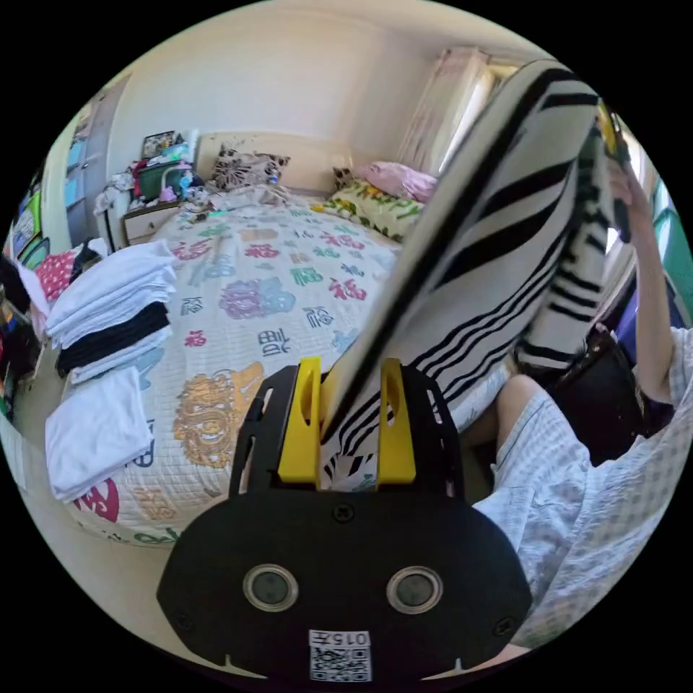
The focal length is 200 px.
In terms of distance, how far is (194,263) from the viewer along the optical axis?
1.448 feet

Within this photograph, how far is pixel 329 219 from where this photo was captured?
0.963 metres

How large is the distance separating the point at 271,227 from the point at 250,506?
91.4 centimetres

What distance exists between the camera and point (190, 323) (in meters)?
0.319

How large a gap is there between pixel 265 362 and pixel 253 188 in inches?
50.73

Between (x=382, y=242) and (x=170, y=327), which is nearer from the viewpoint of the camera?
(x=170, y=327)

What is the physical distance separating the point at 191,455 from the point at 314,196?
72.34 inches

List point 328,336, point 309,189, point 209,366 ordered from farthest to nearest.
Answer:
1. point 309,189
2. point 328,336
3. point 209,366

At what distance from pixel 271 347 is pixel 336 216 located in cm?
105.5

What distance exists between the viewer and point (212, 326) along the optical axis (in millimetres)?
330

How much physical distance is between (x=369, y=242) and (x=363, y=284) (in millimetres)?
420

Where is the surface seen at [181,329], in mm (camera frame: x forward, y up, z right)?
(306, 45, -321)

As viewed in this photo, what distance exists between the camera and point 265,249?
0.565 meters

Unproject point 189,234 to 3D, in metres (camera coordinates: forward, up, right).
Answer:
(0.565, 0.469, -0.633)

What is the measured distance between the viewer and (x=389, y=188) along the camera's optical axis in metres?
0.972

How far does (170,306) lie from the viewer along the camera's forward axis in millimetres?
328

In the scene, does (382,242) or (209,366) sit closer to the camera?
(209,366)

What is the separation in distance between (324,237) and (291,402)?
2.615 ft

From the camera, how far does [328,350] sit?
36.2 cm

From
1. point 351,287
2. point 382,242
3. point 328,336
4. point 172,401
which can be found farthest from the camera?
point 382,242

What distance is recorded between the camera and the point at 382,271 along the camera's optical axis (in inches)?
25.03

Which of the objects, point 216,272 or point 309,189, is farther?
point 309,189

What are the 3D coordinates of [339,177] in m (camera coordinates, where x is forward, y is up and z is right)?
(1.303, 1.456, -0.081)
